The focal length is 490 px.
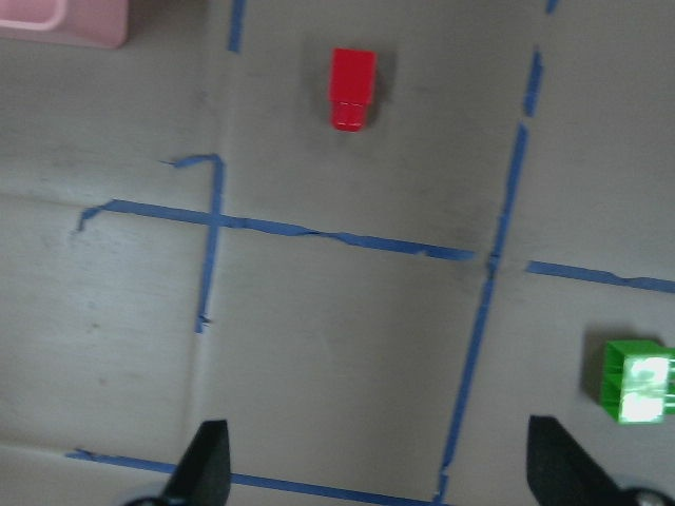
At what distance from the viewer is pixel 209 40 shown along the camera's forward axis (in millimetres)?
388

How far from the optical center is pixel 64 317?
0.435 m

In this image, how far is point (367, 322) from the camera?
0.429 m

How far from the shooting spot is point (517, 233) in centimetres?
41.1

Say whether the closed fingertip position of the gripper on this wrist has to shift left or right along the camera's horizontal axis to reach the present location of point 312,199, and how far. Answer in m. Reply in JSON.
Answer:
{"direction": "left", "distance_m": 0.034}

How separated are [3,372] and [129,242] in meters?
0.176

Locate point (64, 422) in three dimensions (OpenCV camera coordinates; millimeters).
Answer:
(-256, 158, 455)

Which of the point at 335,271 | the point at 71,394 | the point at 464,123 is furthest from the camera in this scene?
the point at 71,394

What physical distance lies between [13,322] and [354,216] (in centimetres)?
32.0

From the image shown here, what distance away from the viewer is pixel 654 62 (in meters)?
0.384

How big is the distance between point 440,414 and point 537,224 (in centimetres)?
18.9

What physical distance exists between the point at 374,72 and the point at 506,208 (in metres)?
0.155

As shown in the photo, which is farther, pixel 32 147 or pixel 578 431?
pixel 578 431

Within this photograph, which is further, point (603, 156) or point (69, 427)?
point (69, 427)

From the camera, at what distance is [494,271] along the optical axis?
41.7cm

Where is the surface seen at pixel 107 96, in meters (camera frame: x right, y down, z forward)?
(-0.189, -0.127, 0.398)

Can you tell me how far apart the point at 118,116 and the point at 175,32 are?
8.2cm

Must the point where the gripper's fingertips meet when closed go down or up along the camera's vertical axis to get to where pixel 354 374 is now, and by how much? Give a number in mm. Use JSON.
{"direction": "down", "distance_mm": 51}

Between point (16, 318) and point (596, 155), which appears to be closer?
point (596, 155)

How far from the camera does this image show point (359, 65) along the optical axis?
0.358 metres

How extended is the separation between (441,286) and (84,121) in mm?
327

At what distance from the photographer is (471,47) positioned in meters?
0.385

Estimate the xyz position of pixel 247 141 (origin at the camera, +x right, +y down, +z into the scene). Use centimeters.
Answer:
(-7.6, -9.1, 40.3)

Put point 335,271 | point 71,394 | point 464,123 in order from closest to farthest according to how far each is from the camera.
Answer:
point 464,123 → point 335,271 → point 71,394

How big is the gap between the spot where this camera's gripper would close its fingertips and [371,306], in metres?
0.267

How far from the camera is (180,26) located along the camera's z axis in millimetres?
386

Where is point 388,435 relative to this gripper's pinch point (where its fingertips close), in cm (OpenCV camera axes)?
(3.3, 11.0, 29.0)
